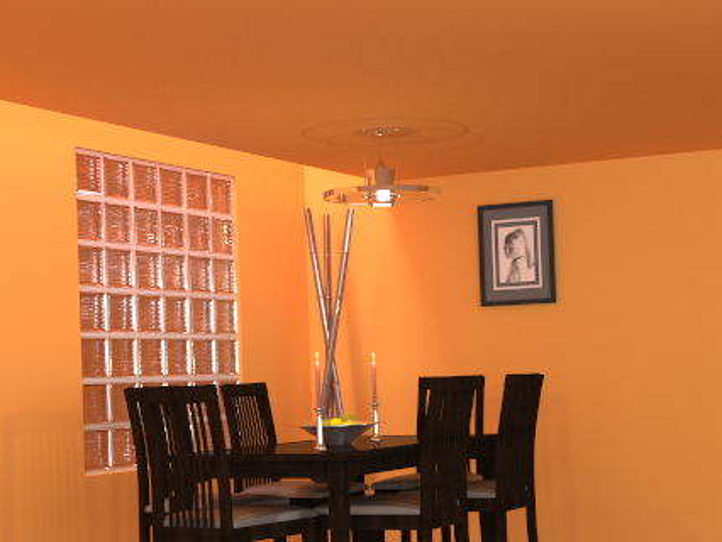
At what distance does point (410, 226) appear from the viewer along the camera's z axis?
696 centimetres

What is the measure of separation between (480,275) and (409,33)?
2834 millimetres

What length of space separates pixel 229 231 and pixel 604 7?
3.18 metres

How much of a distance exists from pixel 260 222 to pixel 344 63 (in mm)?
2553

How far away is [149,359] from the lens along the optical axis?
612cm

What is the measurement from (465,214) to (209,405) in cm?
269

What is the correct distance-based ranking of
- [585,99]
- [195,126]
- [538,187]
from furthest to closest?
[538,187]
[195,126]
[585,99]

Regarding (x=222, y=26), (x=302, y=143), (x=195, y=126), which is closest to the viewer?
(x=222, y=26)

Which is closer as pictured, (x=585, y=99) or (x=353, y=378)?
(x=585, y=99)

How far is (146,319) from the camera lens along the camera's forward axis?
20.1ft

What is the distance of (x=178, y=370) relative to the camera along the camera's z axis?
6289 millimetres

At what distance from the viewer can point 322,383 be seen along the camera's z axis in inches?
267

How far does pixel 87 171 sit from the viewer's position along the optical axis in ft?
19.3

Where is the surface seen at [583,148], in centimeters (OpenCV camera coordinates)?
(91, -50, 615)

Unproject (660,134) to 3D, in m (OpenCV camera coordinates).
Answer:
(1.17, -0.53, 5.84)

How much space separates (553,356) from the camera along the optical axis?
659 cm

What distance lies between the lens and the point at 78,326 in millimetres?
5731

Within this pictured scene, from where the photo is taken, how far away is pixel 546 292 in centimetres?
660

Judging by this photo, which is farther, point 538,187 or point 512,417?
point 538,187

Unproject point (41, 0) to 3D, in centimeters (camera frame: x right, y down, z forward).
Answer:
(-75, -63, 362)

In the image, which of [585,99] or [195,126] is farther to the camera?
[195,126]

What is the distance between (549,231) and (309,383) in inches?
55.5

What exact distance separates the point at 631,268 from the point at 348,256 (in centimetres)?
127
